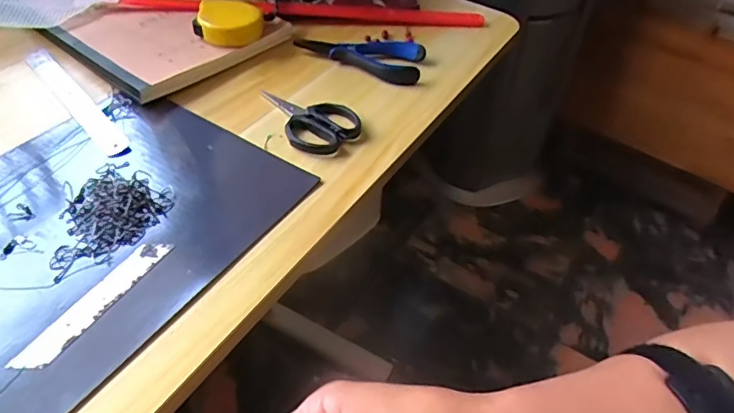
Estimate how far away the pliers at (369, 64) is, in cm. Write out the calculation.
Opposite edges: (294, 45), (424, 47)
Real size across the line of sight ≈ 12.4 cm
Size in pixels = sqrt((424 - 294)^2 + (47 - 45)^2) = 130 px
Focal length ≈ 510 px
Distance from the camera = focal length * real size / size in pixels = 510 * 12.4 / 130 = 48.6 cm
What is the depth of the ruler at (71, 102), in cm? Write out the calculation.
Opposite edges: (32, 54), (122, 152)
Real size across the line of sight ≈ 10.9 cm
Size in pixels = sqrt((122 - 32)^2 + (152 - 54)^2) = 133 px
Distance from the camera = focal length * real size / size in pixels = 510 * 10.9 / 133 = 41.8 cm
